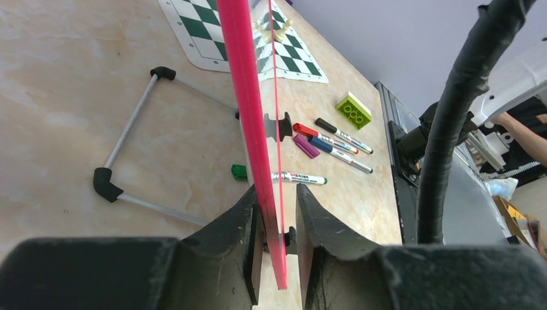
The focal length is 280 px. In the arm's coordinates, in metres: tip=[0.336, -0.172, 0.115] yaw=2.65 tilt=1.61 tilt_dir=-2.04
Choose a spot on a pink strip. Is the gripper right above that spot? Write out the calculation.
Pink strip: at (238, 35)
Where the gripper would land: (200, 256)
Gap right in the picture: about -0.061 m (measured in the arm's xy plane; from this camera angle, the point appears right of the landing spot)
Gap up in the picture: about -0.026 m (measured in the arm's xy plane; from this camera angle, the point appears above the landing spot)
Picture right, in the arm's axes = (cos(yaw), sin(yaw)) = (cos(2.65), sin(2.65)) = (-0.882, 0.472)
Picture up, in the arm's axes = (-sin(yaw), cos(yaw)) = (-0.472, -0.882)
Move = gap right * picture right + gap up * picture up = -0.061 * (-0.882, 0.472) + (-0.026) * (-0.472, -0.882) = (0.066, -0.006) m
Goal = tip + move = (0.336, -0.172) + (0.066, -0.006) = (0.402, -0.178) m
Length of the move = sqrt(0.066^2 + (-0.006)^2) = 0.066 m
Lined up (within 0.02 m)? 0.066 >= 0.02, so no
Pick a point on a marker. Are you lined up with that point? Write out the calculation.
Marker: at (322, 123)
Where the gripper would land: (200, 256)
Gap right in the picture: about 0.157 m
Gap up in the picture: about 0.254 m
Picture right, in the arm's axes = (cos(yaw), sin(yaw)) = (cos(2.65), sin(2.65)) = (-0.882, 0.472)
Picture up, in the arm's axes = (-sin(yaw), cos(yaw)) = (-0.472, -0.882)
Move = gap right * picture right + gap up * picture up = 0.157 * (-0.882, 0.472) + 0.254 * (-0.472, -0.882) = (-0.258, -0.150) m
Goal = tip + move = (0.336, -0.172) + (-0.258, -0.150) = (0.078, -0.322) m
Length of the move = sqrt((-0.258)^2 + (-0.150)^2) = 0.298 m
Lined up (within 0.02 m)? 0.298 >= 0.02, so no
